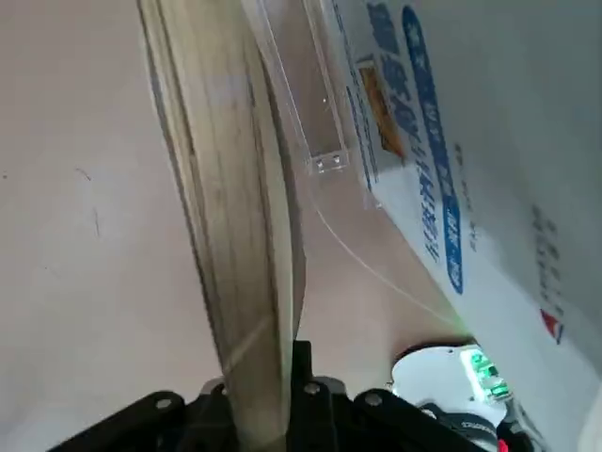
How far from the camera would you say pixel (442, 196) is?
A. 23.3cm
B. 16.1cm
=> B. 16.1cm
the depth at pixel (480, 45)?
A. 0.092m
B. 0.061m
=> A. 0.092m
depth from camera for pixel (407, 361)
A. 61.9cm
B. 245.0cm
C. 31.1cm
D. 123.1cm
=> A. 61.9cm
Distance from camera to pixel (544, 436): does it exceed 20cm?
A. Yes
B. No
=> B. No
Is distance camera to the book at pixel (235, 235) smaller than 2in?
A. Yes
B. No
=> B. No
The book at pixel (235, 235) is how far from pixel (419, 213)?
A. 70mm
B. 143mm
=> B. 143mm
